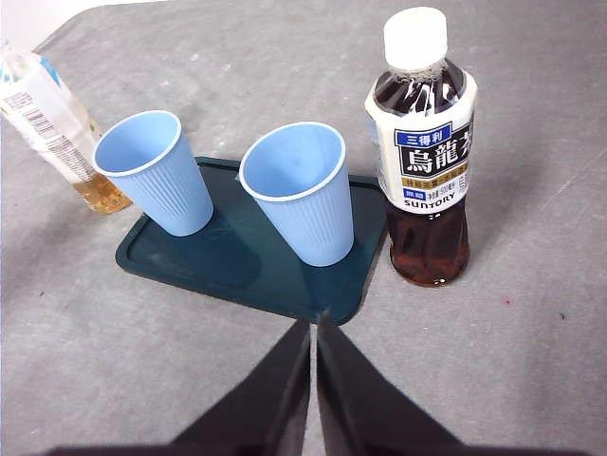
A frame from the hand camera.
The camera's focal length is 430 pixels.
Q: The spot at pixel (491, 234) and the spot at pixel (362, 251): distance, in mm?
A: About 110 millimeters apart.
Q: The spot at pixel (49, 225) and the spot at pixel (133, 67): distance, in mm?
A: About 323 millimeters apart.
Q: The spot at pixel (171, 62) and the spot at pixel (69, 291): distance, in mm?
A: About 410 millimeters apart.
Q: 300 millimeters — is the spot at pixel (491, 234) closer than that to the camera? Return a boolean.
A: False
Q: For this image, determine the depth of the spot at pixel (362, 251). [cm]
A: 38.1 centimeters, roughly.
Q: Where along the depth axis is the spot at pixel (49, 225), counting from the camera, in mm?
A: Roughly 512 millimeters.
